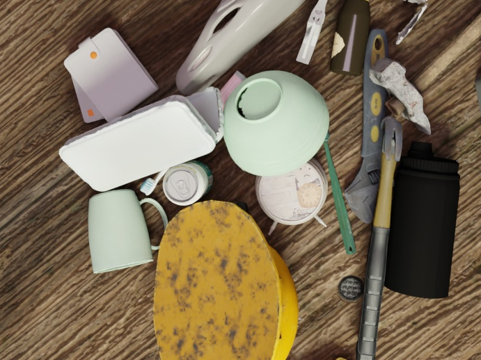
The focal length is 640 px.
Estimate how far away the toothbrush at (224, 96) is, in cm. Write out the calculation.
Edges: (242, 74), (143, 192)
True span across the view ≈ 22.0 cm
Span in the image = √((242 - 143)² + (192 - 74)²) = 154 px
Depth = focal length · true span / span in the image = 640 · 22.0 / 154 = 91.4 cm
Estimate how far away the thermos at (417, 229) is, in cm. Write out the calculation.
Edges: (430, 143), (414, 296)
True span across the view ≈ 20.9 cm
Span in the image = √((430 - 414)² + (296 - 143)²) = 154 px
Depth = focal length · true span / span in the image = 640 · 20.9 / 154 = 86.9 cm
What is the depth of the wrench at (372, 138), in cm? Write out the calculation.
Edges: (384, 33), (357, 217)
True span across the view ≈ 26.3 cm
Span in the image = √((384 - 357)² + (217 - 33)²) = 186 px
Depth = focal length · true span / span in the image = 640 · 26.3 / 186 = 90.5 cm
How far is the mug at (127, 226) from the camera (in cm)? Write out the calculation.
Edges: (127, 188), (127, 268)
True span across the view ≈ 11.2 cm
Span in the image = 268 - 188 = 80 px
Depth = focal length · true span / span in the image = 640 · 11.2 / 80 = 89.6 cm
